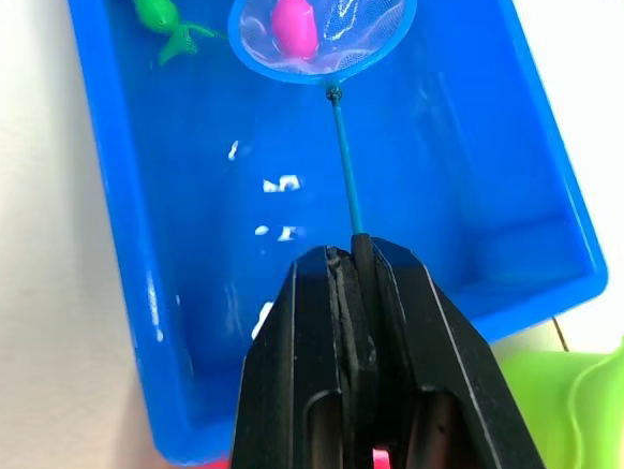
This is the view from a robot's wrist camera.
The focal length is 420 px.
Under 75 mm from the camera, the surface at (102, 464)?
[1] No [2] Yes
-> 1
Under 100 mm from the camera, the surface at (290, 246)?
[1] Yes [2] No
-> 2
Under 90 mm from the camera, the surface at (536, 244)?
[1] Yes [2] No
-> 2
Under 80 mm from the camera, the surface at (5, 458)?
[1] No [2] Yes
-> 1
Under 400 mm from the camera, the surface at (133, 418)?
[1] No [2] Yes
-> 2
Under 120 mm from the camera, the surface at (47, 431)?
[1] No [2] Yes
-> 1
